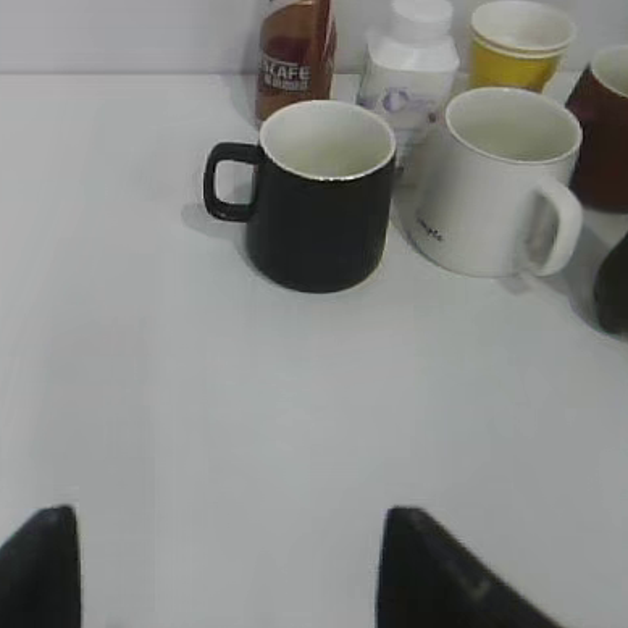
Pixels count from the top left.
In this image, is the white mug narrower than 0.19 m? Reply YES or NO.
YES
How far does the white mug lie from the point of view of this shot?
0.472 m
